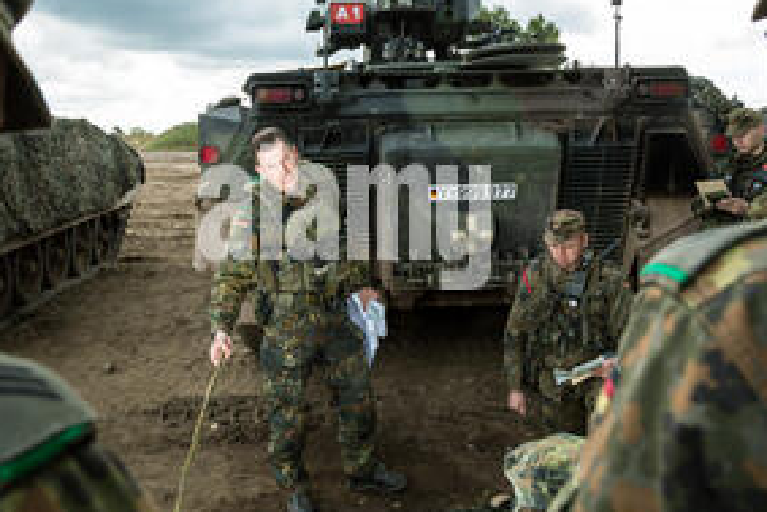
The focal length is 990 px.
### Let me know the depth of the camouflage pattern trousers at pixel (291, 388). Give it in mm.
roughly 4771 millimetres

